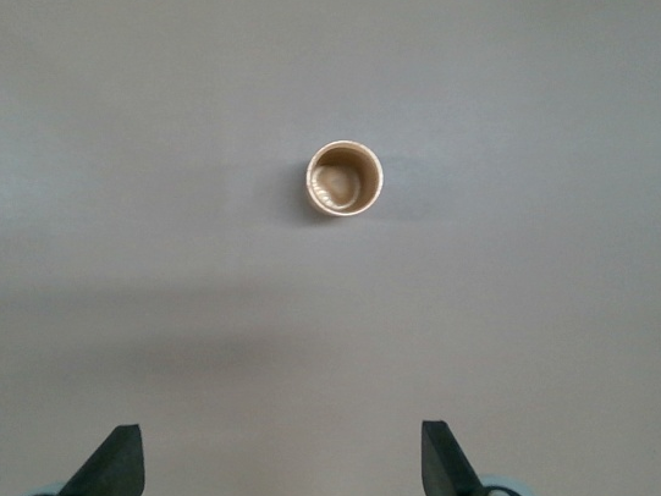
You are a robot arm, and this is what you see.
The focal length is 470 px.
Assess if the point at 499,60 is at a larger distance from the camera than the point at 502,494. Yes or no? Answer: yes
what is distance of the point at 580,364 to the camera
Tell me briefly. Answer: That's 67 cm.
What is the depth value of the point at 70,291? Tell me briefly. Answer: 62 cm, roughly.
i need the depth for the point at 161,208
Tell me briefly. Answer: It's roughly 62 cm from the lens.
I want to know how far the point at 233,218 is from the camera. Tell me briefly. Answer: Maybe 63 cm.
